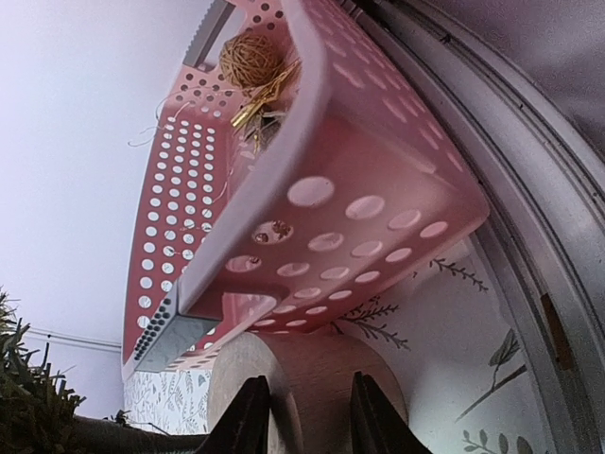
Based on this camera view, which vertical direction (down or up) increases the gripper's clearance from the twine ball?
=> down
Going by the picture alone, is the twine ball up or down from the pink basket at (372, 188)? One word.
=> up
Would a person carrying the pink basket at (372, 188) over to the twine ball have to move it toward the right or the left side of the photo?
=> left
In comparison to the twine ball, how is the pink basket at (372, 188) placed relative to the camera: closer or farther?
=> closer
